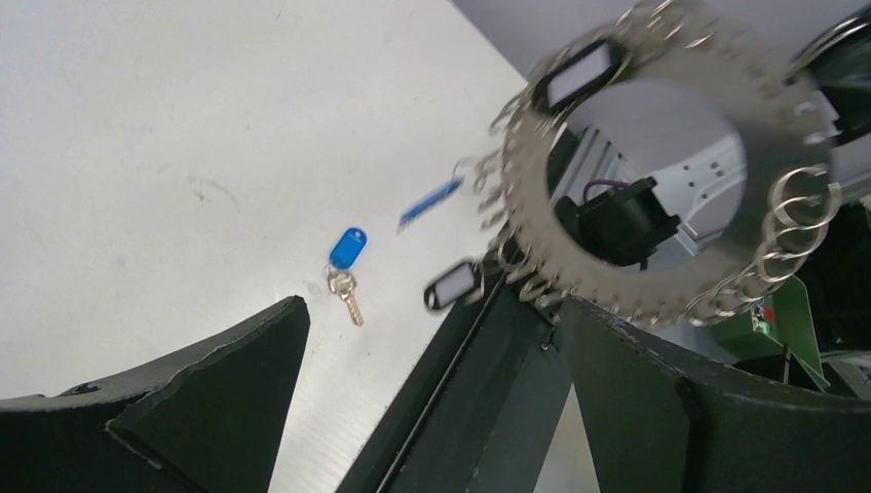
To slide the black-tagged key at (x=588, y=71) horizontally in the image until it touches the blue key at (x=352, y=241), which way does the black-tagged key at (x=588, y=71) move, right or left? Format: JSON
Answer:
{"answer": "left"}
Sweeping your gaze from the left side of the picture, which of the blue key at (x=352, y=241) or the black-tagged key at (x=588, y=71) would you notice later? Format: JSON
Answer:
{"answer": "the black-tagged key"}
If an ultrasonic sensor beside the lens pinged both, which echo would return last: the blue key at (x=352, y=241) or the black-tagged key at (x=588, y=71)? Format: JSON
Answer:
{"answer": "the blue key"}
